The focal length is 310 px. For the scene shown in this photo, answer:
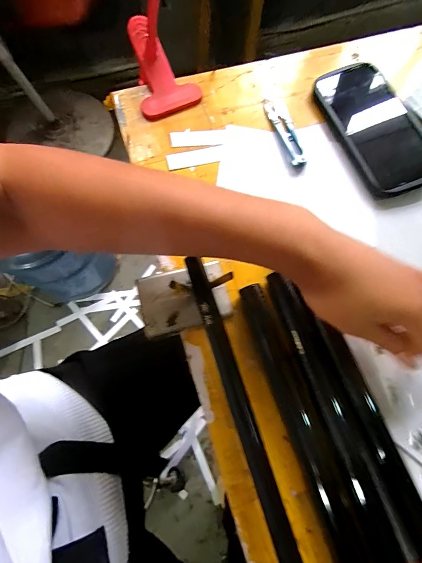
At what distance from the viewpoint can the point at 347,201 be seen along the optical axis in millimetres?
333

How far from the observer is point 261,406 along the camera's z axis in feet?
0.883

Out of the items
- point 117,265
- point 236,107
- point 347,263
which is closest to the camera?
point 347,263

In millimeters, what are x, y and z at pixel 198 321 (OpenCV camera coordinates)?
(-11, 37, 288)

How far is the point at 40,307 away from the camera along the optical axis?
100.7 cm

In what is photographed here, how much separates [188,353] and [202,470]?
76.7 cm

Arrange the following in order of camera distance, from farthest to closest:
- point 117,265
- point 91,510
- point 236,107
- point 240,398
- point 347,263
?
1. point 117,265
2. point 236,107
3. point 91,510
4. point 240,398
5. point 347,263

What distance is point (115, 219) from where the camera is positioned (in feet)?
0.694

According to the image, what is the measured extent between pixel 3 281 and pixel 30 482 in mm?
956

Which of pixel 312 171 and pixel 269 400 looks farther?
pixel 312 171

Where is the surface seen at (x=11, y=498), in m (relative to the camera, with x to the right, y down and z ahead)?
(-0.157, 0.170, 0.249)

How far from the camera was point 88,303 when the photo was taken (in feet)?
3.342

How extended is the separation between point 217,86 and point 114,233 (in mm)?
258

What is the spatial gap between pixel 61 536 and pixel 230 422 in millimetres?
186

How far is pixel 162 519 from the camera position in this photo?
2.795 feet

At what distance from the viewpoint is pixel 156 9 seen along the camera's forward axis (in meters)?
0.281

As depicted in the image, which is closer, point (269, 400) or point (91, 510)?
point (269, 400)

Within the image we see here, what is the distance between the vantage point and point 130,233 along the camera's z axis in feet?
0.739

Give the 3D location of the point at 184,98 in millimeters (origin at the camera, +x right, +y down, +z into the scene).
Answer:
(-31, -213, 356)

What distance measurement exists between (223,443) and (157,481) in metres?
0.618

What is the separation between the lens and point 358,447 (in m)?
0.251

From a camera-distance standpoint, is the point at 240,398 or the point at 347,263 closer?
the point at 347,263
